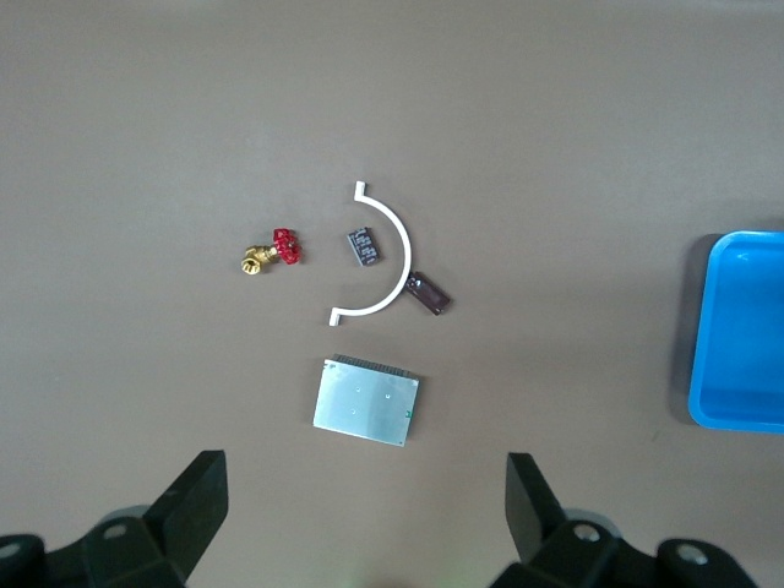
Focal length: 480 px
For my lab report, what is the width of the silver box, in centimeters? About 12.8 centimetres
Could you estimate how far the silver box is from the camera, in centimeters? About 64.6 centimetres
